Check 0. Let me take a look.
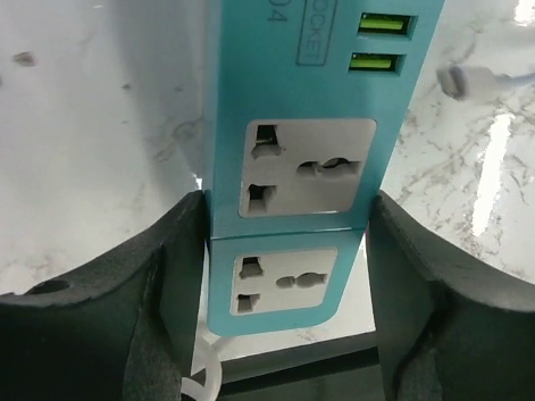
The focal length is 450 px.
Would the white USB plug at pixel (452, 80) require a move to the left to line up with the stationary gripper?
yes
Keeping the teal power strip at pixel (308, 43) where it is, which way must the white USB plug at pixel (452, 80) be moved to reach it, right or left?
left
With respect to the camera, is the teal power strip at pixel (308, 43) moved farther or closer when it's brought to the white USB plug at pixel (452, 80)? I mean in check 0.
farther
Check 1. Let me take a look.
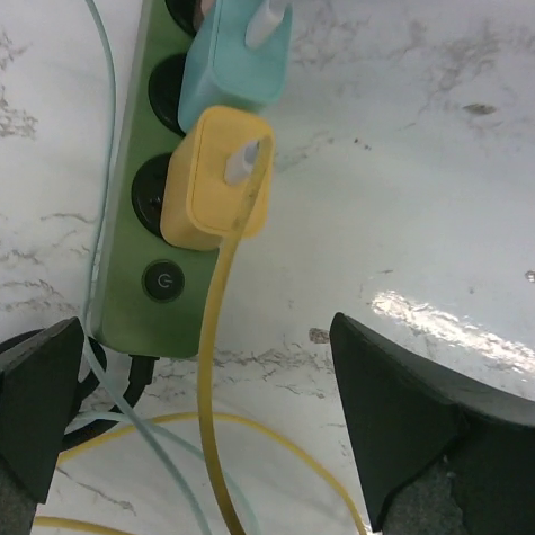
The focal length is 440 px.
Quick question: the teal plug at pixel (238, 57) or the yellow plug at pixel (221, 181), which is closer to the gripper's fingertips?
yellow plug
